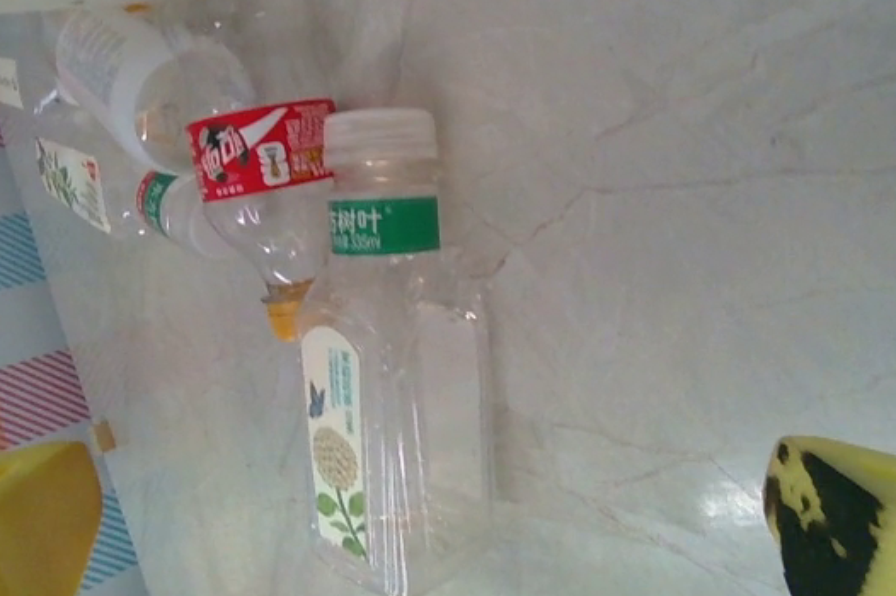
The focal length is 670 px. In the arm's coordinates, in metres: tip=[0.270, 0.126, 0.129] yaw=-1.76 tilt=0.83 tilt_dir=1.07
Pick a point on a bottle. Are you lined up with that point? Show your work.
Bottle: at (390, 320)
Going straight down, the gripper lands at: (761, 281)
Gap right in the picture ≈ -0.100 m
Gap up in the picture ≈ -0.026 m
Picture right, in the arm's axes = (cos(yaw), sin(yaw)) = (cos(-1.76), sin(-1.76)) = (-0.188, -0.982)
Picture up, in the arm's axes = (-sin(yaw), cos(yaw)) = (0.982, -0.188)
Move = gap right * picture right + gap up * picture up = -0.100 * (-0.188, -0.982) + (-0.026) * (0.982, -0.188) = (-0.007, 0.103) m
Target = tip + move = (0.270, 0.126) + (-0.007, 0.103) = (0.263, 0.229) m
Distance to move = sqrt((-0.007)^2 + 0.103^2) = 0.103 m
Lined up (within 0.02 m)? 0.103 >= 0.02, so no
